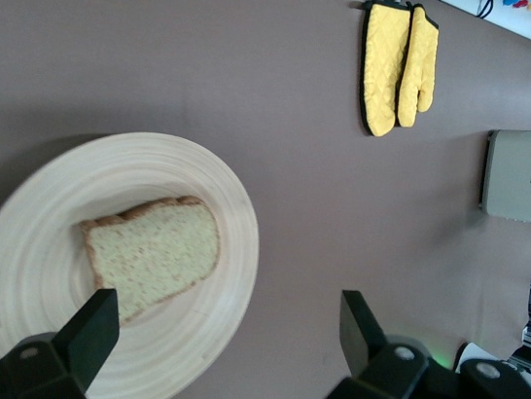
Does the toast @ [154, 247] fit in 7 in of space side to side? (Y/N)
Y
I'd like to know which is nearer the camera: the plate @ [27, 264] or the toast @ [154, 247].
the plate
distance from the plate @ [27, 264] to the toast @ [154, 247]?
0.117 m
